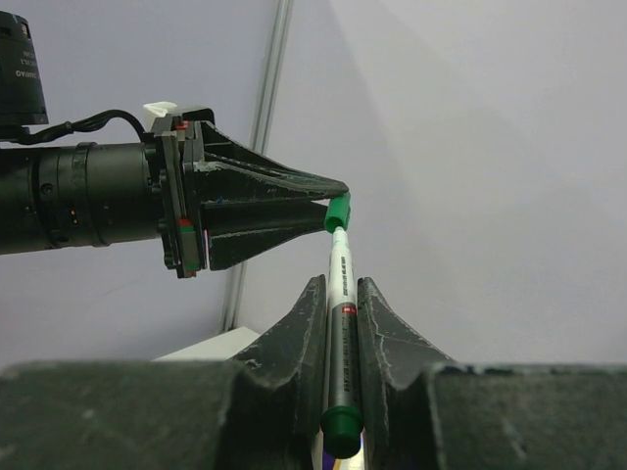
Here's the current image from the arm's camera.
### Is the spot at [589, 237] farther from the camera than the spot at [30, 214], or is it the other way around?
spot at [589, 237]

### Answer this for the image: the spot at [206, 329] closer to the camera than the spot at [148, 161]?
No

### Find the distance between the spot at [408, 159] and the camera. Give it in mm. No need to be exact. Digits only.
810

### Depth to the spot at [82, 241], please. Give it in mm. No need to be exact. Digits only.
242

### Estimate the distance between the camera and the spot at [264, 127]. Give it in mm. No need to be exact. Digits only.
984

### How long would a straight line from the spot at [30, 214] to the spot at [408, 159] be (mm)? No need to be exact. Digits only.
683

